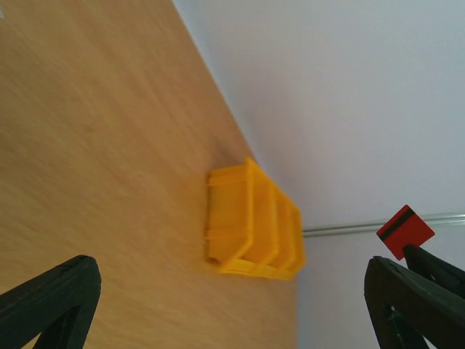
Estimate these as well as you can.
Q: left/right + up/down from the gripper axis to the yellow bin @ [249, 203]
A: Right 24 millimetres / down 158 millimetres.
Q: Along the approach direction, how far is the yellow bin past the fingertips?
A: Roughly 295 millimetres.
